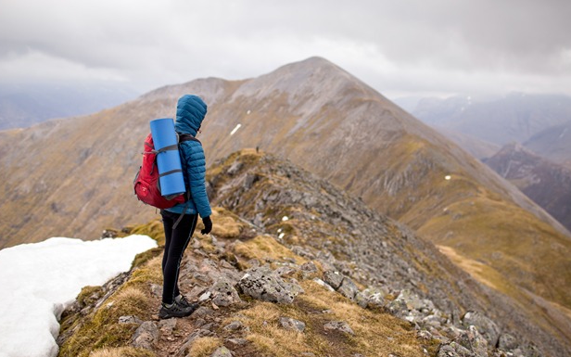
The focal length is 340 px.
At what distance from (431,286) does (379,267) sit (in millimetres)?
12090

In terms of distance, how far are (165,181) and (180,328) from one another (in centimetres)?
423

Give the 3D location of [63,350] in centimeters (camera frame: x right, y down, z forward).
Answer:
(-605, 469, 962)

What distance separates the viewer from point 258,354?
8430 mm

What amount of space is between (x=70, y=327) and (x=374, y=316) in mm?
10680

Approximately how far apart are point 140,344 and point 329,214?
35.2m

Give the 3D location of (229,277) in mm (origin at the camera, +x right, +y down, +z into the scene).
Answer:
(-2276, 4058, 14108)

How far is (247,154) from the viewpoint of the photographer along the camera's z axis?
59.6m

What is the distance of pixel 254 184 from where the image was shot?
1929 inches

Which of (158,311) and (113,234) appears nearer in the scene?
(158,311)

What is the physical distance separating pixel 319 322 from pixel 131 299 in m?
6.07

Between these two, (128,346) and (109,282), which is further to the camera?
(109,282)

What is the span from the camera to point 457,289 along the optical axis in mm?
52973

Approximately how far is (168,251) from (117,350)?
2614mm

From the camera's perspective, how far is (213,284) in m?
12.1

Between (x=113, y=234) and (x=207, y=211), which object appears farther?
(x=113, y=234)

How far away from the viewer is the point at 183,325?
979 cm

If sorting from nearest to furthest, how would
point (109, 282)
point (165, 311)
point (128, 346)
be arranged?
point (128, 346) → point (165, 311) → point (109, 282)

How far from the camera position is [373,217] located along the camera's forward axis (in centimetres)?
5423

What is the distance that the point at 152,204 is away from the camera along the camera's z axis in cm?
850

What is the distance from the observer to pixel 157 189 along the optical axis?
8.89 meters

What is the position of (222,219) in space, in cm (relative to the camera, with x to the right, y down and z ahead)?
(-484, 319, 2684)

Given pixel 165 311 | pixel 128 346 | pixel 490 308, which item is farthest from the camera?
pixel 490 308
